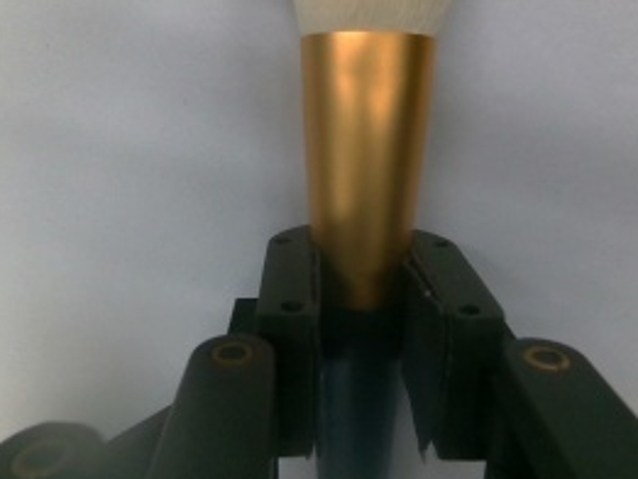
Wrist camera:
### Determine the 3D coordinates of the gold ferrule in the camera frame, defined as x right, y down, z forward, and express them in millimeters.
7, -23, 70

